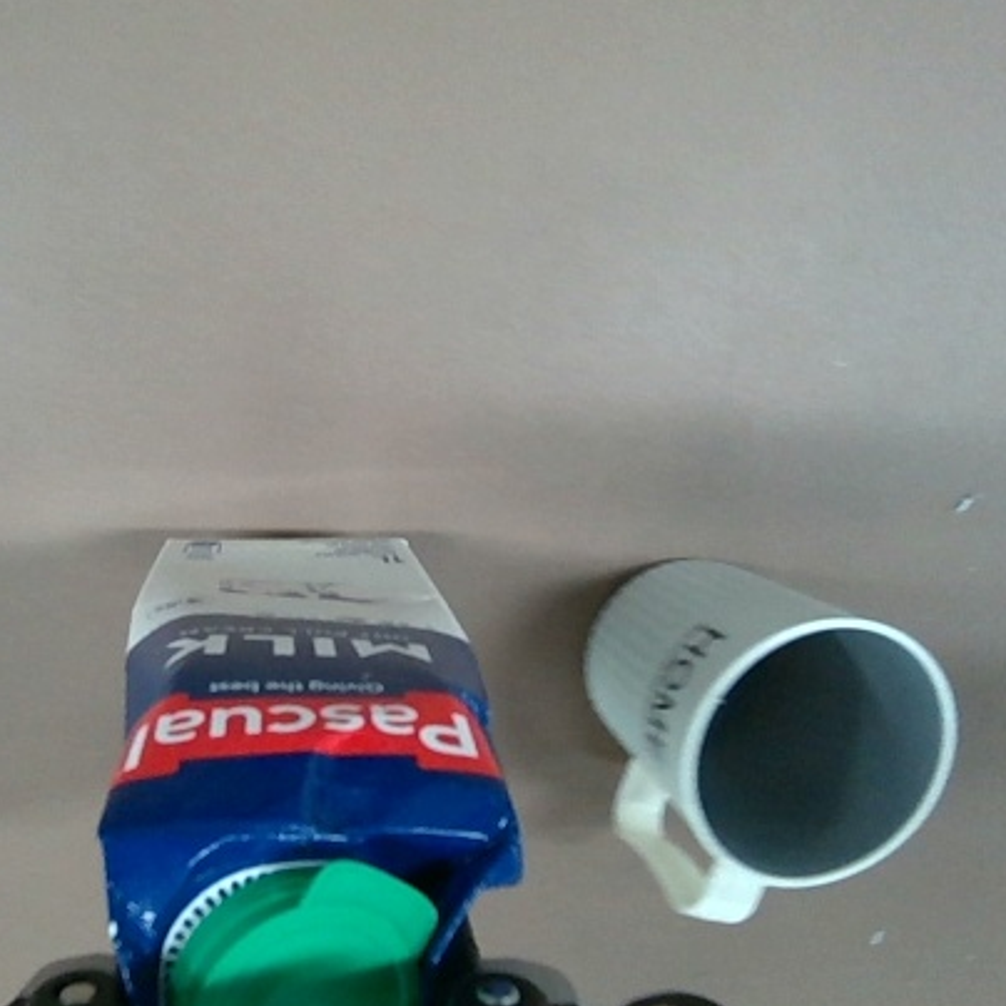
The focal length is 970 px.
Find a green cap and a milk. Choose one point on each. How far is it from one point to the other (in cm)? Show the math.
Green cap: at (302, 1004), depth ~ 11.4 cm
Milk: at (297, 778), depth ~ 12.0 cm
Difference in the image plane ~ 2.6 cm
Depth difference = 12.0 - 11.4 = 0.6 cm
Distance = sqrt(difference in the image plane**2 + depth difference**2) = sqrt(2.6**2 + 0.6**2) = 2.7 cm
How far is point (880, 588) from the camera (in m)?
0.369
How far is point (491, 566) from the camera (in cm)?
34.9
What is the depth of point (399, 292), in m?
0.323
